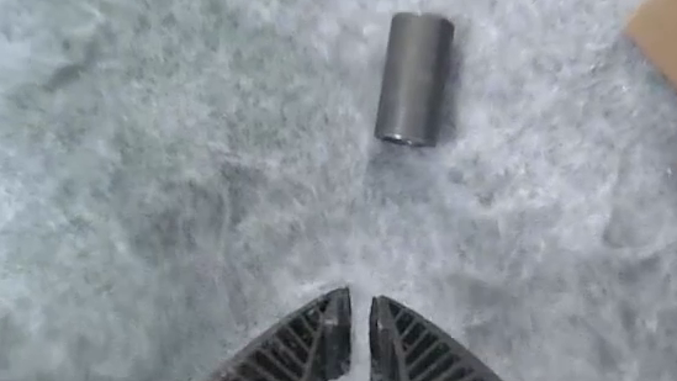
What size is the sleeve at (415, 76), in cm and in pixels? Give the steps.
Real size ≈ 3.7 cm
Opposite edges: (405, 145), (425, 13)
Size in pixels = √((425 - 405)² + (145 - 13)²) = 134 px
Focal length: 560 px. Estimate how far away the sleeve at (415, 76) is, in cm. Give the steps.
Distance = focal length · real size / size in pixels = 560 · 3.7 / 134 = 15.5 cm
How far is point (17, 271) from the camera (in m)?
0.172
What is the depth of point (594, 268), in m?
0.171
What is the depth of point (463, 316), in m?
0.173
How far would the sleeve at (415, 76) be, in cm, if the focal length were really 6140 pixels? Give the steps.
Distance = focal length · real size / size in pixels = 6140 · 3.7 / 134 = 169.5 cm
